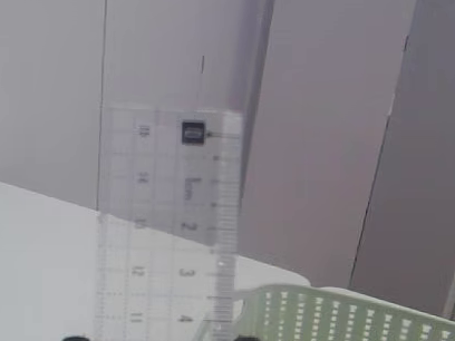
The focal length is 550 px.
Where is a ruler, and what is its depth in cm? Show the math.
Location: (170, 163)
Edges: (96, 312), (232, 318)
Span in the image = √((232 − 96)² + (318 − 312)²) = 136 px
Actual span ≈ 2.9 cm
Distance from the camera = focal length × actual span / span in the image = 550 × 2.9 / 136 = 11.7 cm
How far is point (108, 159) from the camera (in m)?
0.115
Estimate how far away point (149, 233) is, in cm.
11.6
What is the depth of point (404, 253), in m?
1.640
